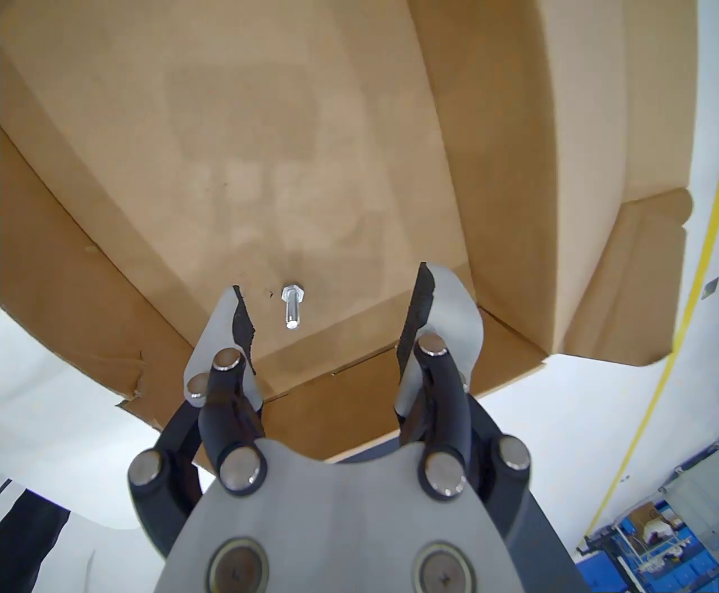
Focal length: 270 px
Tell me how far into the scene point (281, 202) sits, measured from the camera. Measure in cm. Return JSON.
Answer: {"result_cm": 15.3}
Tell me how far into the scene point (51, 346) sits, measured from the camera. Measure in cm. Return JSON.
Answer: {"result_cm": 10.4}
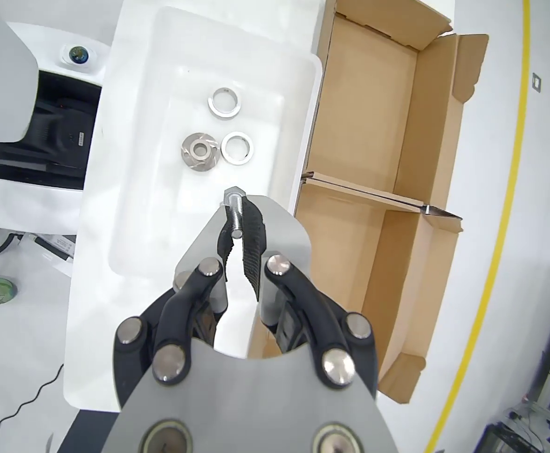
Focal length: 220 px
Tell me how far into the scene point (405, 188) sits, measured from the camera. Measure in cm. Return JSON.
Answer: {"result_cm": 41.4}
Tell me how far into the scene point (317, 27) sits, measured from the camera. Measure in cm. Return JSON.
Answer: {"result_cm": 34.1}
